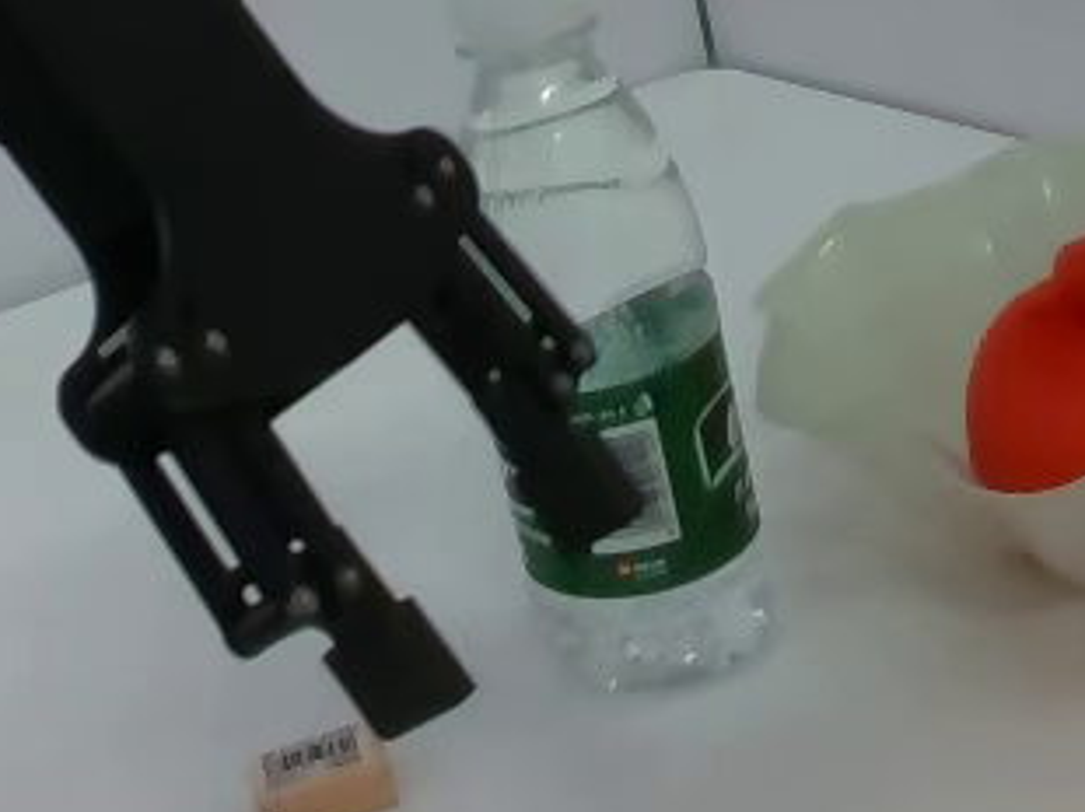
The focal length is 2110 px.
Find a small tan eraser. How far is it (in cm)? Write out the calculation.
Position in the image: (323, 782)
Edge pixels: (257, 804), (390, 760)
Span in the image = √((390 - 257)² + (804 - 760)²) = 140 px
Actual span ≈ 3.1 cm
Depth = focal length × actual span / span in the image = 2110 × 3.1 / 140 = 46.7 cm
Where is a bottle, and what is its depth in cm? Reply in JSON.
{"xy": [663, 600], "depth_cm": 50.0}
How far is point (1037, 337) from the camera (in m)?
0.518
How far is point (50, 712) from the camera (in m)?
0.573
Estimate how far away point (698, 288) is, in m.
0.495
